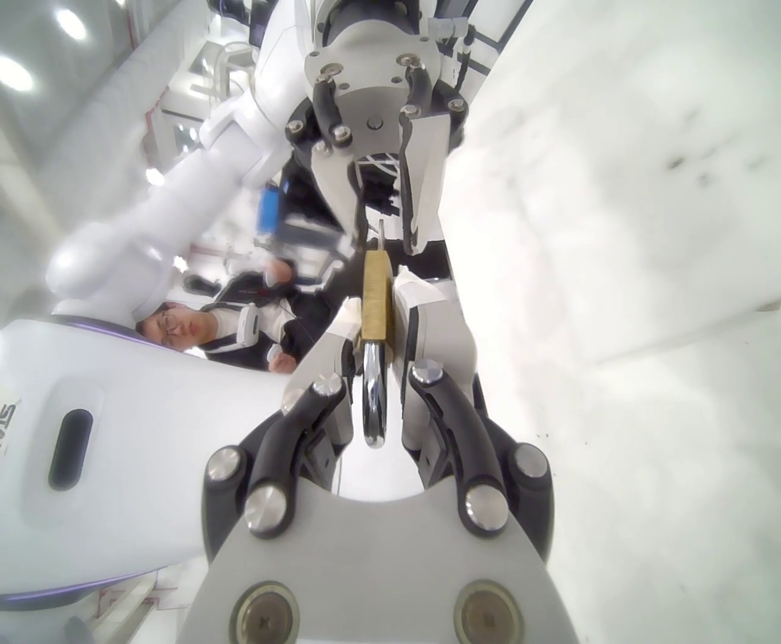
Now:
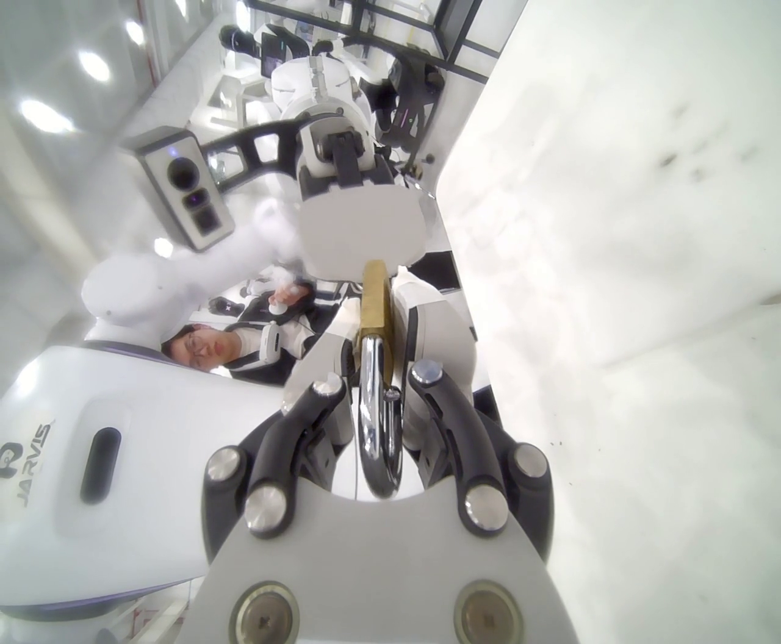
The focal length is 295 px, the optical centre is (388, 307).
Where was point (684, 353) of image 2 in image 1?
[677, 354]
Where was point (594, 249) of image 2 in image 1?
[593, 248]
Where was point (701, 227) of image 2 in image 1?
[703, 233]
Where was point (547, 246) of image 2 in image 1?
[545, 242]
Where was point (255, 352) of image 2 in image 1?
[232, 334]
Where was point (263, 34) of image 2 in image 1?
[254, 1]
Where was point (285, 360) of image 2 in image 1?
[263, 343]
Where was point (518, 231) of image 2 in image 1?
[516, 225]
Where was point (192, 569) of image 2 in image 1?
[172, 557]
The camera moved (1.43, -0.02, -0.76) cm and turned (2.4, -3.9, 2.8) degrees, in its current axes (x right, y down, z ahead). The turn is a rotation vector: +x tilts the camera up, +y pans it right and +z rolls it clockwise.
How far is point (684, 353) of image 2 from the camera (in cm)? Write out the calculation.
Match in image 1: (677, 354)
Lens distortion: too large to triangulate
Depth by eye ~ 16.9 cm
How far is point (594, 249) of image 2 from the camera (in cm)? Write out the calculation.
Match in image 1: (593, 248)
Lens distortion: small
Corrected for the turn = (593, 248) rotated by (-2.4, 3.9, -2.8) degrees = (619, 247)
Shift in x = 619 - 594 = 25 px
Pixels from centre = 619 - 388 = 231 px
Depth = (focal length * move right - pixels from centre * move ahead) / shift = (295 * 1.43 - 231 * (-0.76)) / 25 = (421.85 - (-175.56)) / 25 = 597.41 / 25 = 23.9 cm
